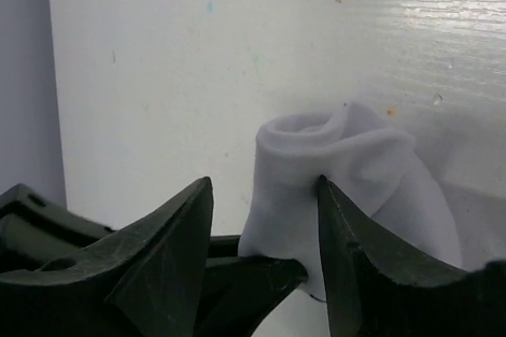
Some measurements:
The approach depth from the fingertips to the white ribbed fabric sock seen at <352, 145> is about 1 cm.
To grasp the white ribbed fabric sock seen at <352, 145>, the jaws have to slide right.
